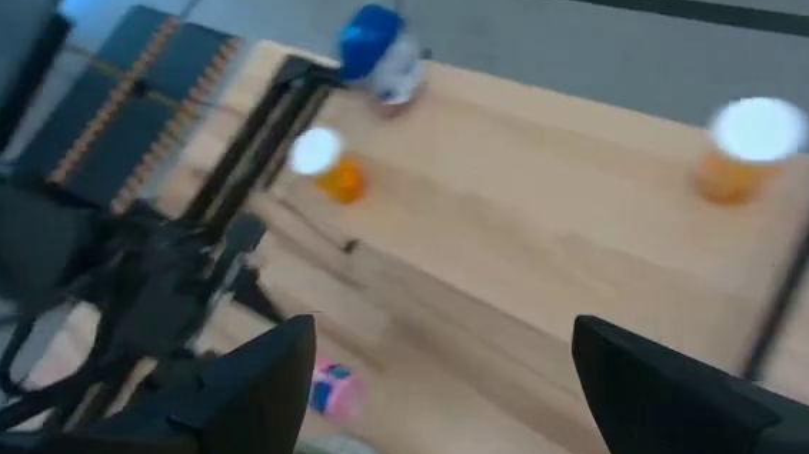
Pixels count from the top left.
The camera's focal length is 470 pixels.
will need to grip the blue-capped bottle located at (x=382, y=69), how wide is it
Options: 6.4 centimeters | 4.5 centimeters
6.4 centimeters
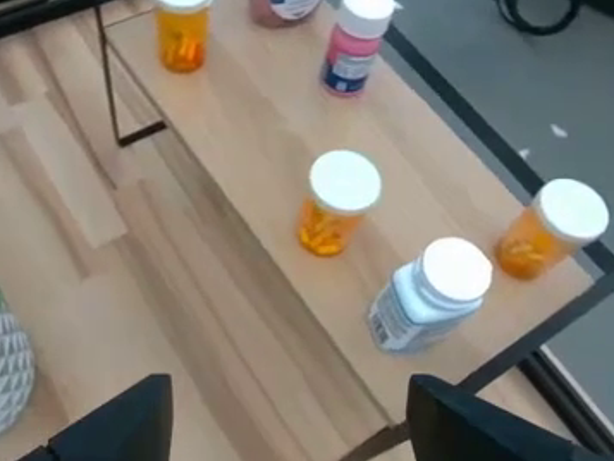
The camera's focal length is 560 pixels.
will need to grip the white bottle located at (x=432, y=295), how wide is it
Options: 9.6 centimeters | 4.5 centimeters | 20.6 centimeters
4.5 centimeters
